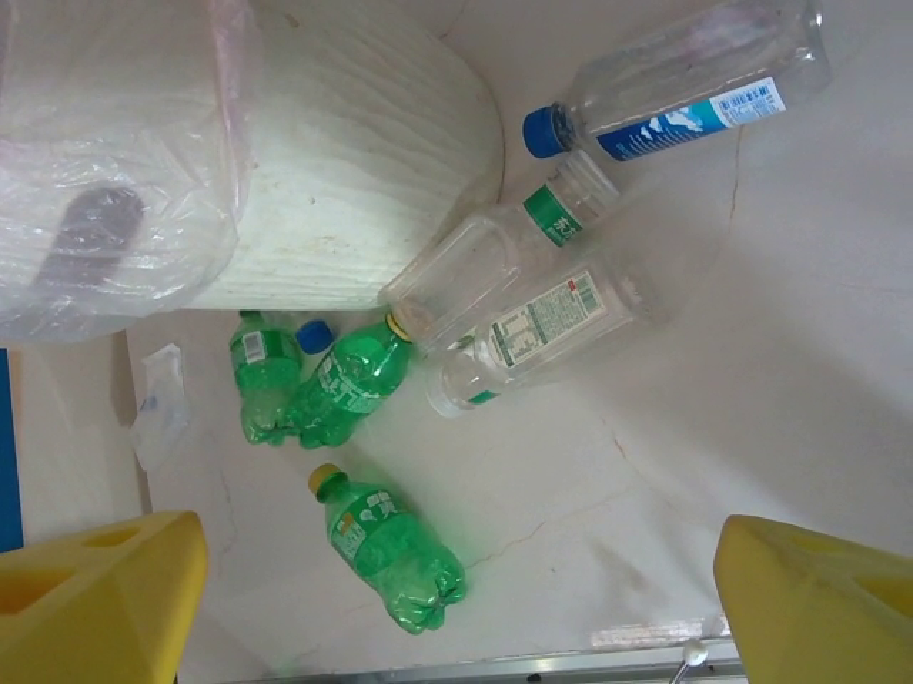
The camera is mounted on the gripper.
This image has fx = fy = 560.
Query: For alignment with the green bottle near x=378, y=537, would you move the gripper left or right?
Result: left
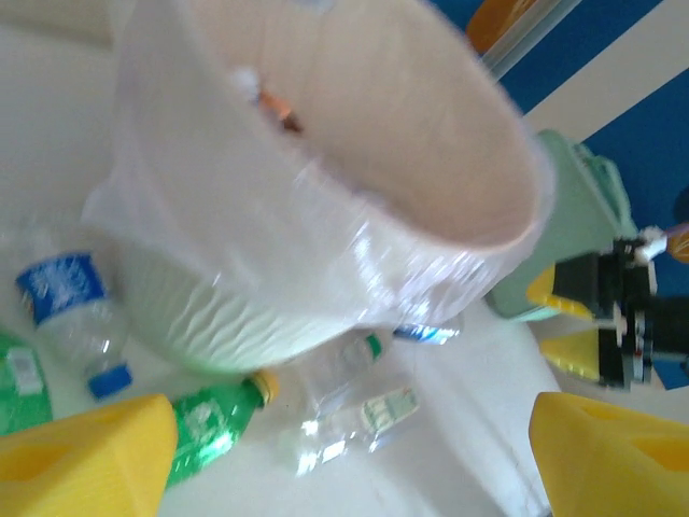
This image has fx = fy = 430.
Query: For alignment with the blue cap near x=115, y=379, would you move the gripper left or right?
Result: left
